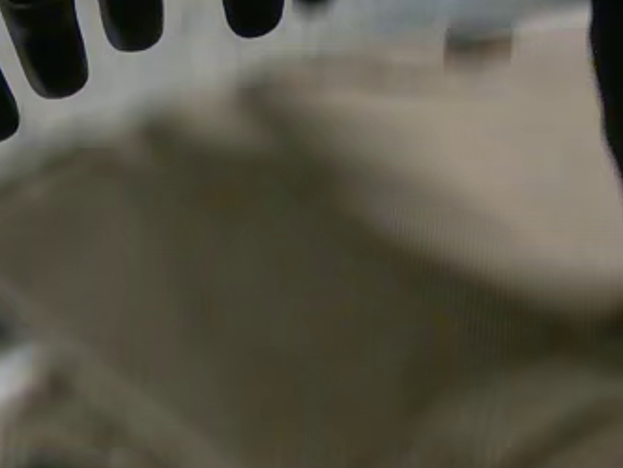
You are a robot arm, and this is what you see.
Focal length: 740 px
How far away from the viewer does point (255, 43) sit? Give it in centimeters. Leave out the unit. 79.2
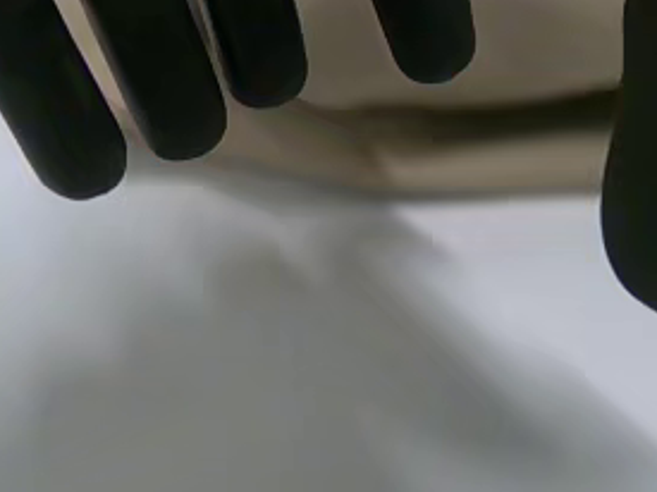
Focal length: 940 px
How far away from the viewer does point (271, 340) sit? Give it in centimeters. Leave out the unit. 18.1
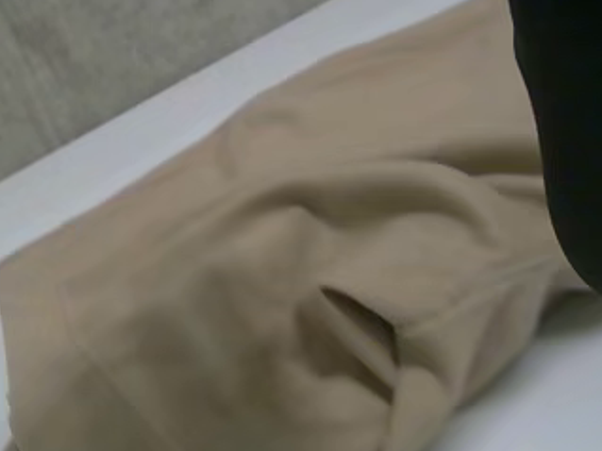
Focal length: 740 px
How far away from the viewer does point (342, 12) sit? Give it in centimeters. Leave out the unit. 77.2
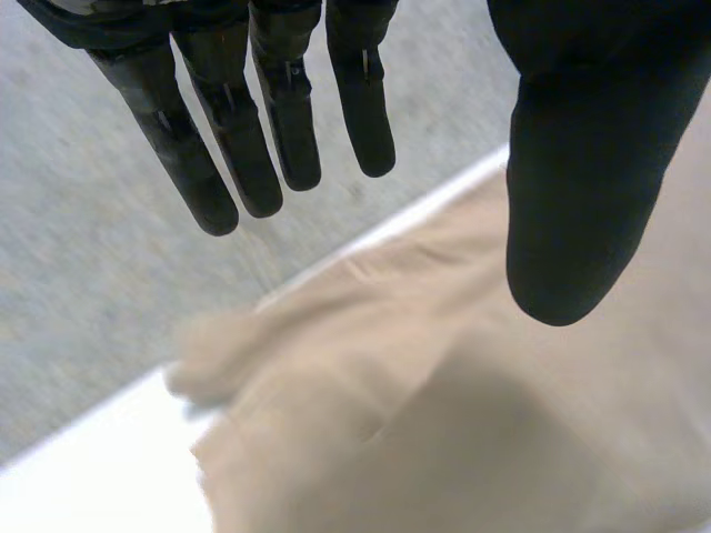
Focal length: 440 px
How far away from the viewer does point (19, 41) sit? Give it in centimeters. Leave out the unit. 53.1
